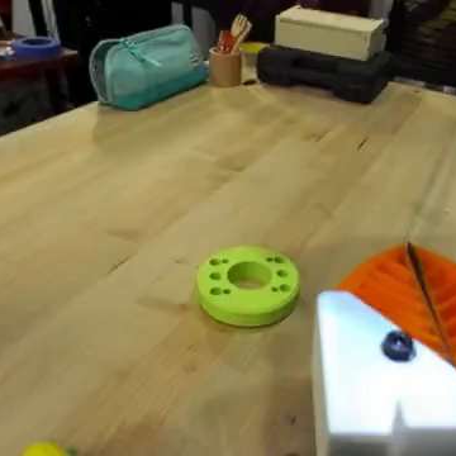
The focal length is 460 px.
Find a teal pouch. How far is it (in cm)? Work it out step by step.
Pixel: (150, 63)
Edge pixels: (138, 33), (159, 101)
Size in pixels = √((159 - 138)² + (101 - 33)²) = 71 px
True size ≈ 12.3 cm
Depth = focal length · true size / size in pixels = 460 · 12.3 / 71 = 79.7 cm
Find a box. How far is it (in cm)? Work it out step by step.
Pixel: (332, 32)
Edge pixels: (275, 26), (386, 41)
Size in pixels = √((386 - 275)² + (41 - 26)²) = 112 px
True size ≈ 22.1 cm
Depth = focal length · true size / size in pixels = 460 · 22.1 / 112 = 90.8 cm
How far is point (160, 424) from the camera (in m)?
0.302
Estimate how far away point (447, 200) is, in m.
0.573
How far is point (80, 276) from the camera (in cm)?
40.9
